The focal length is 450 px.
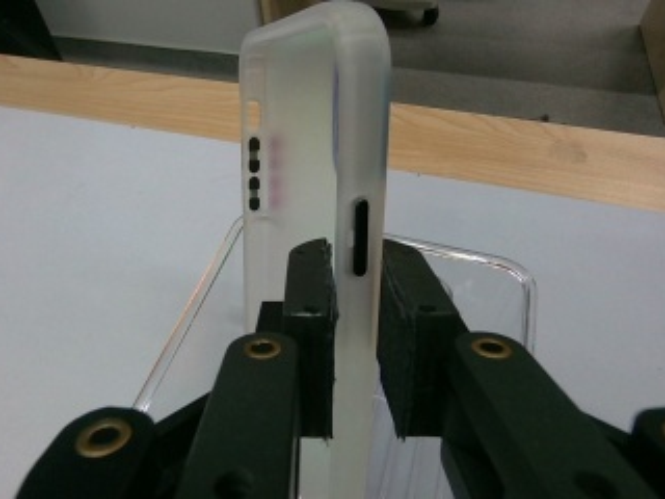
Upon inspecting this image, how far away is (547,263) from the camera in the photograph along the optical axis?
0.23 meters

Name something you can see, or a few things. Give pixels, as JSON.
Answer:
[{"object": "see-through phone case", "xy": [314, 156]}]

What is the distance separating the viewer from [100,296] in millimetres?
224

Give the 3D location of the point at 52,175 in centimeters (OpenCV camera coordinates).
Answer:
(-18.0, -4.8, 28.2)

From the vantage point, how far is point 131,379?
7.75 inches

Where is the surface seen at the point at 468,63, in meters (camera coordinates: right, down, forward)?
(0.437, -0.599, 1.466)

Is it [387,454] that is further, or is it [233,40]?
[233,40]

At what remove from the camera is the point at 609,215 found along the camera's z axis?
24.9cm

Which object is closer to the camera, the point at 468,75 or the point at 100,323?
the point at 100,323

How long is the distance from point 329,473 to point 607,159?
0.30 meters

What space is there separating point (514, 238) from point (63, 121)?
0.31 meters

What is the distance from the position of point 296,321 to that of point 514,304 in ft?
0.57

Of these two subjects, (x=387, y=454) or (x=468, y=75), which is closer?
(x=387, y=454)

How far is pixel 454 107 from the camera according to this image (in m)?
1.33

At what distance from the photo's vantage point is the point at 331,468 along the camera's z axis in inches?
3.54

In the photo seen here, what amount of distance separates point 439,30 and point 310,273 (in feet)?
5.75

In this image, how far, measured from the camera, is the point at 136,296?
224 millimetres

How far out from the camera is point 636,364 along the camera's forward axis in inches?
7.72
